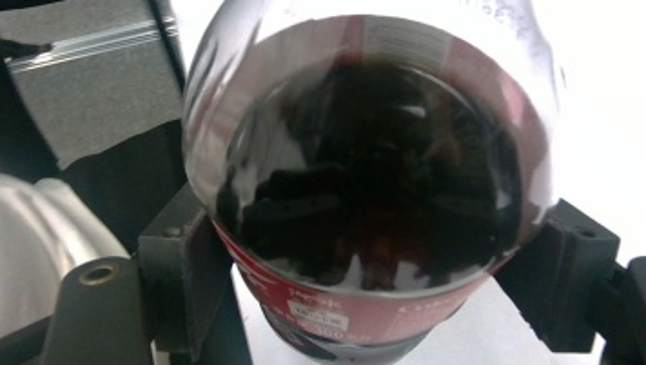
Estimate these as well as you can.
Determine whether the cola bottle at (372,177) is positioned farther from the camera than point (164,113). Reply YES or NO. NO
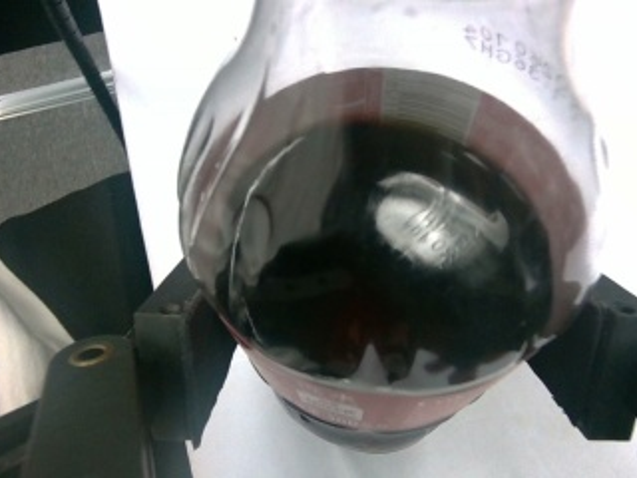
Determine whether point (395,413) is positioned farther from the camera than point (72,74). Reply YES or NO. NO
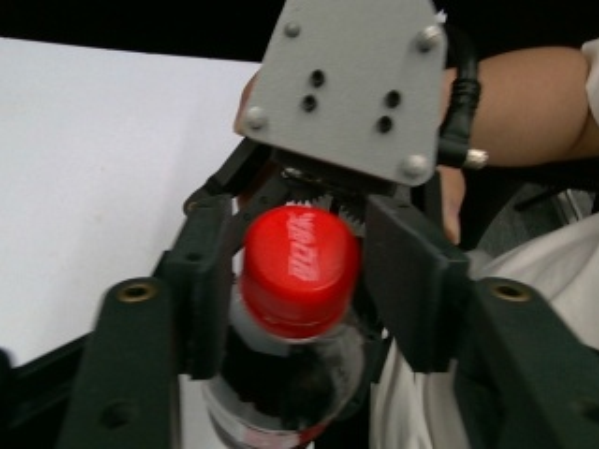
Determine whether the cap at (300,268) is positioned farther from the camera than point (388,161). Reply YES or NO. NO
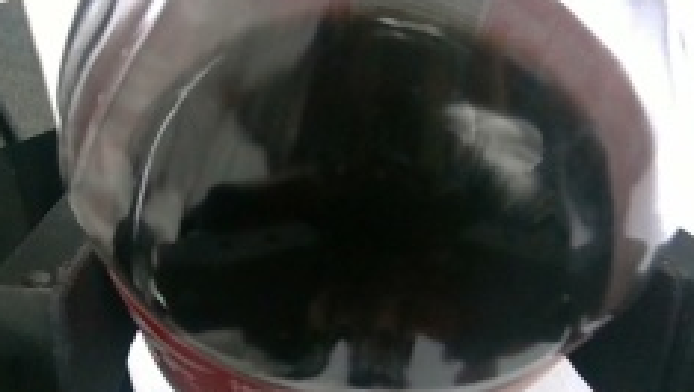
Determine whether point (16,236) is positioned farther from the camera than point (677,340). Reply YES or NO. YES
